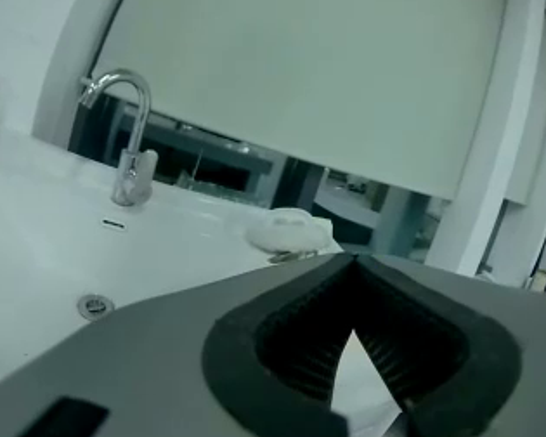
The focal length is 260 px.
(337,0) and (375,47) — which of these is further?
(375,47)

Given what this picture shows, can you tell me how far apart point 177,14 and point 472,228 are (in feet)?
4.819

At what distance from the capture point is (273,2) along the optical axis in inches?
24.27

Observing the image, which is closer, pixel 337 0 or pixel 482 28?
pixel 337 0

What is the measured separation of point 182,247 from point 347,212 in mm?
1421

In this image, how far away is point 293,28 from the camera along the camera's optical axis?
663 mm

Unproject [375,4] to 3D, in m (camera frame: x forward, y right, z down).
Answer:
(0.660, 0.329, -0.744)

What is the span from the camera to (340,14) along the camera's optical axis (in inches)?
26.07

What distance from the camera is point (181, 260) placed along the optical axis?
506 mm

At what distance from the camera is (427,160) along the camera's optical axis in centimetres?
99.9

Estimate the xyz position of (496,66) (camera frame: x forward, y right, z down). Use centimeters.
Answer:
(86.8, 115.1, -72.9)

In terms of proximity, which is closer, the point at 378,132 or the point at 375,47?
the point at 375,47

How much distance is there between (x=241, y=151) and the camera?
4.565ft

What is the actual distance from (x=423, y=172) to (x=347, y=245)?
78.8 cm

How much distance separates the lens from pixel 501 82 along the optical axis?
0.859 meters

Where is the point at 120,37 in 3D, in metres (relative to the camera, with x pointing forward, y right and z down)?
(0.595, -0.456, -0.448)

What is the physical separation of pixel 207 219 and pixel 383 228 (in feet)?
4.360

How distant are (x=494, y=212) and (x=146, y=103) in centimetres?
151.1

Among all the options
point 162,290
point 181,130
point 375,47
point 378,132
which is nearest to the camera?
point 162,290

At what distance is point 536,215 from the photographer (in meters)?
1.394

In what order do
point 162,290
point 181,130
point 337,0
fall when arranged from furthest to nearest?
point 181,130 → point 337,0 → point 162,290

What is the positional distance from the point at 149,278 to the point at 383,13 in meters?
1.030

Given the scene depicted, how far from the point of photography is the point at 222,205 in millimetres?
668
